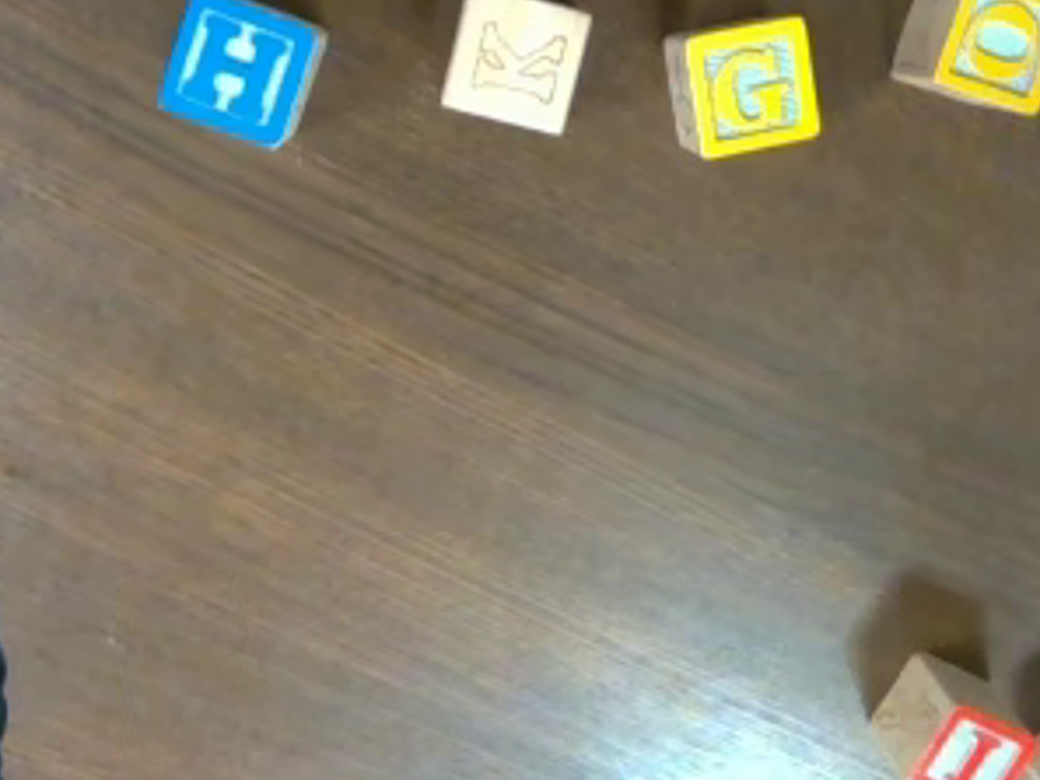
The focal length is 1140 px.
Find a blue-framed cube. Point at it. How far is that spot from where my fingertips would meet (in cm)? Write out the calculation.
Where the fingertips would meet: pixel (555, 669), depth ≈ 9.5 cm
Blue-framed cube: pixel (250, 50), depth ≈ 26.8 cm
Ahead = object depth - fingertip depth = 26.8 - 9.5 = 17.3 cm
Right of the fingertips ≈ -7.4 cm
Down from the fingertips ≈ -8.5 cm
Total distance = sqrt(ahead^2 + right^2 + down^2) = sqrt(17.3^2 + (-7.4)^2 + (-8.5)^2) = 20.6 cm
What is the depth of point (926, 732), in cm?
33.2
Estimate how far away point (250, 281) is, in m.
0.309
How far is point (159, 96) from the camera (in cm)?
29.7
